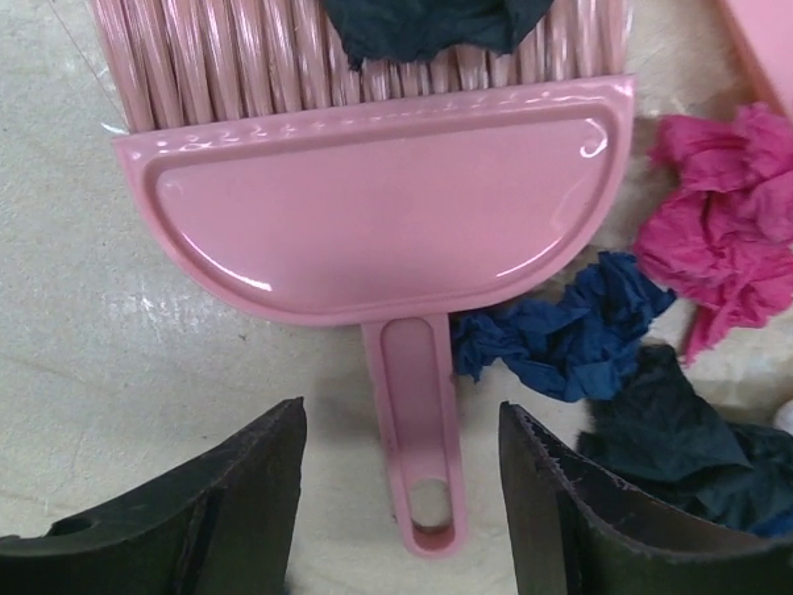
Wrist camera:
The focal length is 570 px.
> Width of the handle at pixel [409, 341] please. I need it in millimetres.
22 millimetres
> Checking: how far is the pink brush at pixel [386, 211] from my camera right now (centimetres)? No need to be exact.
13 centimetres
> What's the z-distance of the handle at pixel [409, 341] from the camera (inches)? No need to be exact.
6 inches
